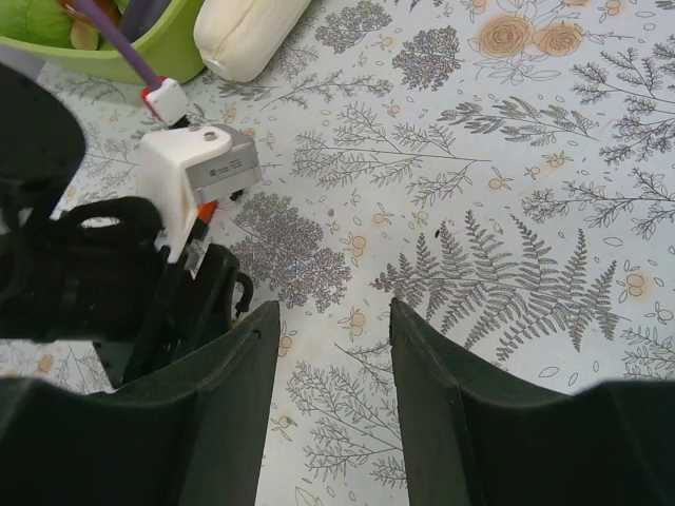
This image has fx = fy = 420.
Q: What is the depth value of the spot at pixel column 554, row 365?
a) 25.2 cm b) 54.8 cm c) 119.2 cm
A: a
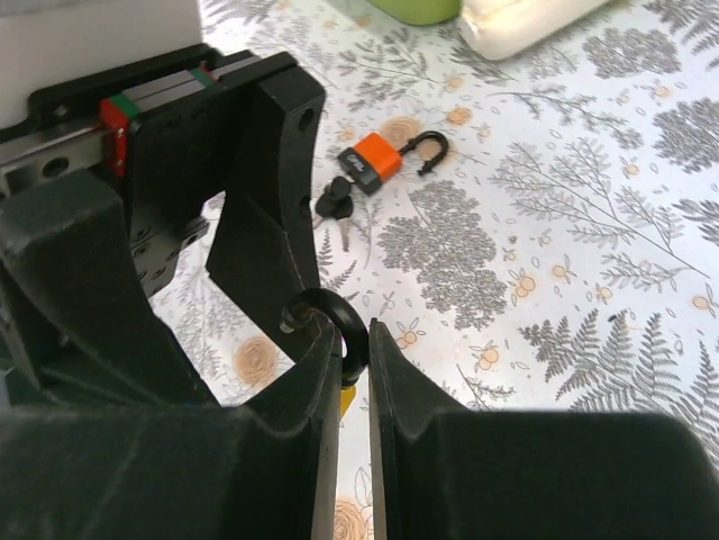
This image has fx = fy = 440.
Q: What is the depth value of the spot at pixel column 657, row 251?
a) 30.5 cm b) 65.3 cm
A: a
